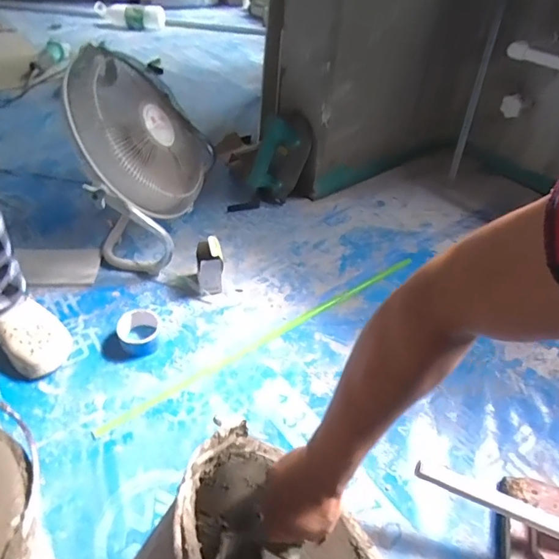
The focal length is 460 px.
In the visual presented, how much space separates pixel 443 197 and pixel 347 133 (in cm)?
33.2

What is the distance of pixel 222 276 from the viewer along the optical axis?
1.039 m

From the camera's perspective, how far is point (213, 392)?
0.840 meters

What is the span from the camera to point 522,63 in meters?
1.092

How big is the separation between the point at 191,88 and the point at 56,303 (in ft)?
3.474

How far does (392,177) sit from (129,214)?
0.812 m

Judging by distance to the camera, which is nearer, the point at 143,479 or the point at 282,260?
the point at 143,479

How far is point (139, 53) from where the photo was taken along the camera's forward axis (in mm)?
1888

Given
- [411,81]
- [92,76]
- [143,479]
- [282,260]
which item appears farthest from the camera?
[411,81]

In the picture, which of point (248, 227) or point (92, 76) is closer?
point (92, 76)

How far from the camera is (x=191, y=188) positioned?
1082 millimetres

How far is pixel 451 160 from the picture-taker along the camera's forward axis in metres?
1.461

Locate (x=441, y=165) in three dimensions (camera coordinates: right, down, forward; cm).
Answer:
(52.0, -36.6, 146.4)

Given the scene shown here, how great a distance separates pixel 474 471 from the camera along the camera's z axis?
75.3 cm

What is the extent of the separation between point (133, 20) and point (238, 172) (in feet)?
4.363

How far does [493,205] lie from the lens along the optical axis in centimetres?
128.8

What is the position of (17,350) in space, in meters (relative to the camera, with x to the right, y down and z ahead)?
(-0.483, 0.130, 0.841)

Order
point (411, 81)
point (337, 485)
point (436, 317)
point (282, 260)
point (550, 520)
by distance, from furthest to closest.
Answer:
point (411, 81) > point (282, 260) > point (550, 520) > point (337, 485) > point (436, 317)

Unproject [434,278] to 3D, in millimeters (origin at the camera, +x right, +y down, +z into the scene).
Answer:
(120, -1, 352)

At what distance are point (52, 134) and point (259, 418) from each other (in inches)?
49.65

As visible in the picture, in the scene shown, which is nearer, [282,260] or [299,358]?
[299,358]

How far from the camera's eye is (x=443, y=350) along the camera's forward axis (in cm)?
37.7

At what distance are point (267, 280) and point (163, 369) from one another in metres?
0.312
